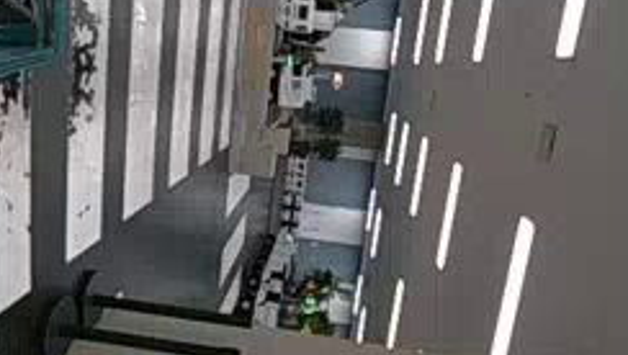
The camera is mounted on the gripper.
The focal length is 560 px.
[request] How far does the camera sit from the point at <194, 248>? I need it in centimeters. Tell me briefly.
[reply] Looking through the camera, the point at <194, 248> is about 543 cm away.
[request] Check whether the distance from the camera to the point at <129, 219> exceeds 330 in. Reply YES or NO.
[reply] NO.
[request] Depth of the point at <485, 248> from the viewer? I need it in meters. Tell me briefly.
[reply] The camera is separated from the point at <485, 248> by 5.23 m.
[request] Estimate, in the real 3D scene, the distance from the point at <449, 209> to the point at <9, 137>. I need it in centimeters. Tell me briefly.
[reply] Taking depth into account, the point at <449, 209> and the point at <9, 137> are 541 cm apart.
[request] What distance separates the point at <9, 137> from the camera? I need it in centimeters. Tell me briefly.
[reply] Looking through the camera, the point at <9, 137> is about 194 cm away.
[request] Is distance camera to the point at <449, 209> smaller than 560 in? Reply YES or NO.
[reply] YES.
